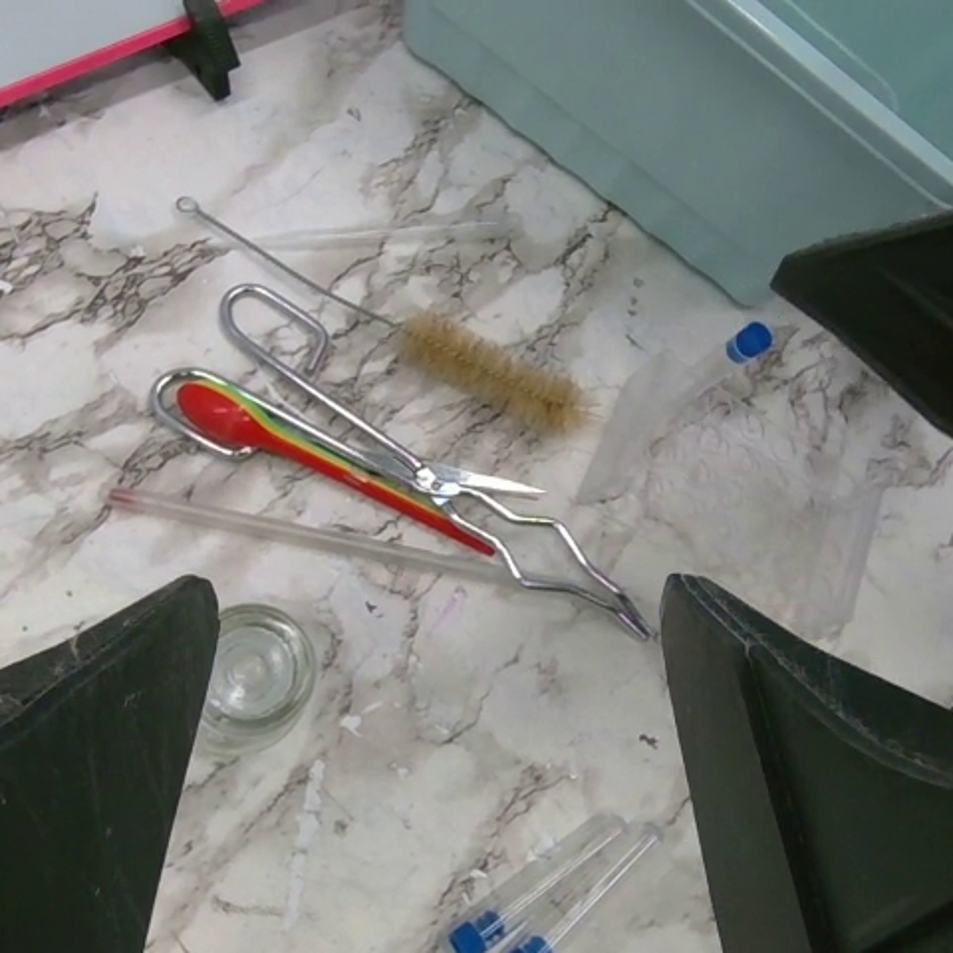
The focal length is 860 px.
If the blue cap @ <753, 338> were pushed straight toward the metal tweezers @ <431, 485>, which way would it move from the camera's view, left or right?
(1) right (2) left
(2)
Which way, right or left, should you tell someone standing in front of the camera and facing it to turn so the blue cap @ <753, 338> is straight ahead?
(1) left (2) right
(1)
